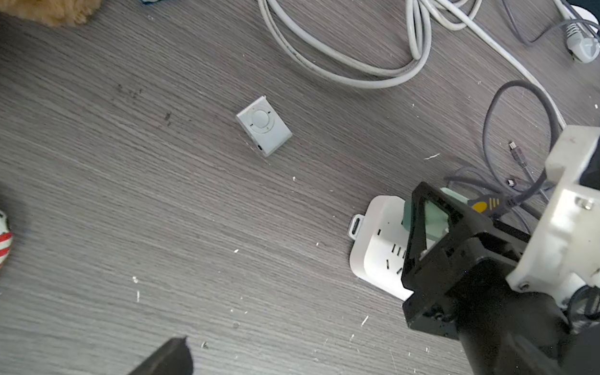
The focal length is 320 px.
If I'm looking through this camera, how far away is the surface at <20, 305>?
roughly 22 cm
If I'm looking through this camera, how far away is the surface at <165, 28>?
roughly 26 cm
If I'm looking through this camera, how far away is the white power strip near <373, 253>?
roughly 26 cm
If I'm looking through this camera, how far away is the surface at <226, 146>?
roughly 27 cm
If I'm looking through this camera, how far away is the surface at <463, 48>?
roughly 37 cm
